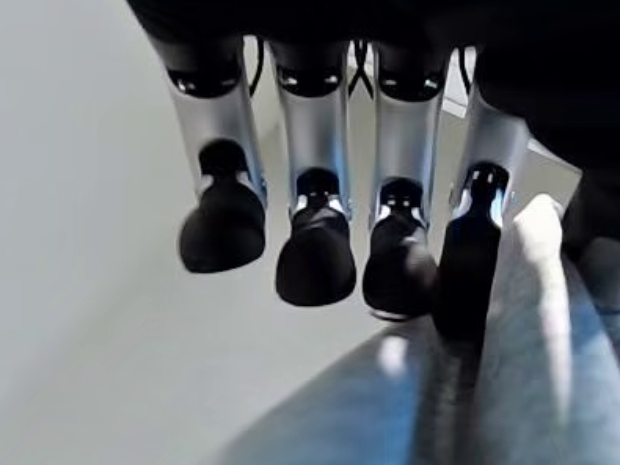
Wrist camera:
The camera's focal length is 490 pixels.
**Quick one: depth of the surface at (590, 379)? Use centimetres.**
8.0 cm

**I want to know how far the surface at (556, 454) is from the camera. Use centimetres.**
7.0 cm

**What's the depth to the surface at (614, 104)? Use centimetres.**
6.1 cm

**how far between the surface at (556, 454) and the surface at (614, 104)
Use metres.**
0.051 m

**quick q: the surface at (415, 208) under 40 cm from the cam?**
yep

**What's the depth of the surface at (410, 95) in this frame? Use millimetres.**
148 mm

